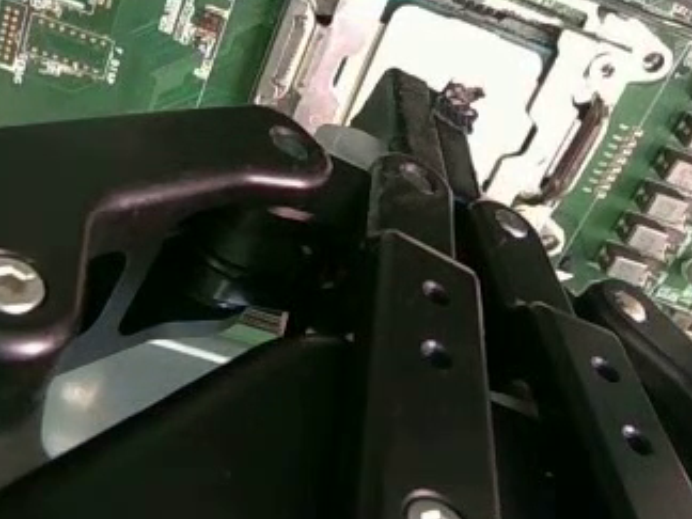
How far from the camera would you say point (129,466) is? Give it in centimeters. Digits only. 6.8
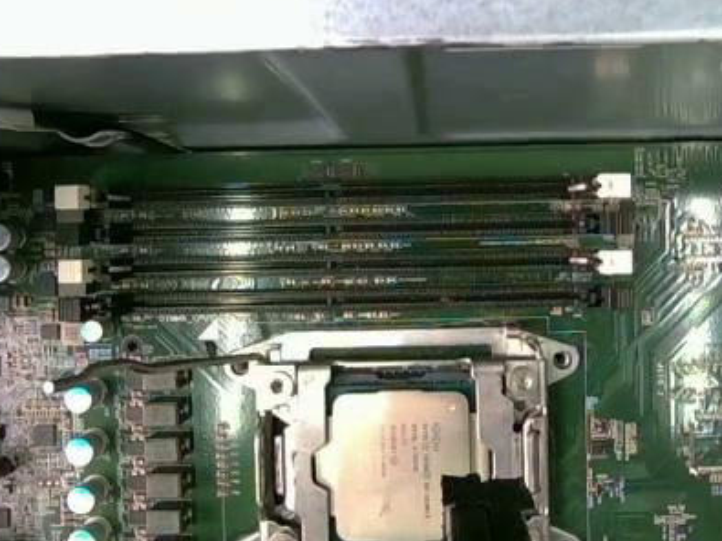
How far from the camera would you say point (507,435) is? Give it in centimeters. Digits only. 20.4
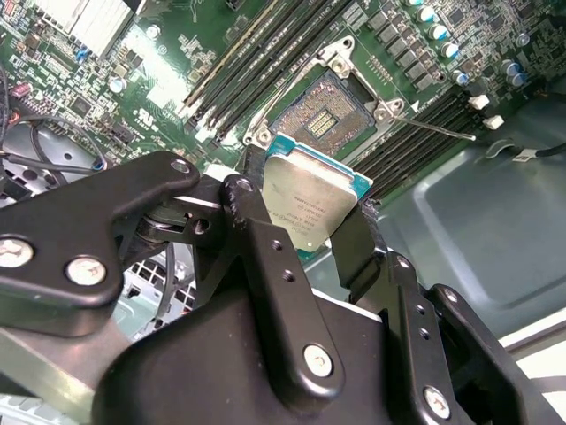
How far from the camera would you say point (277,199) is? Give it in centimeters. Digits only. 14.7
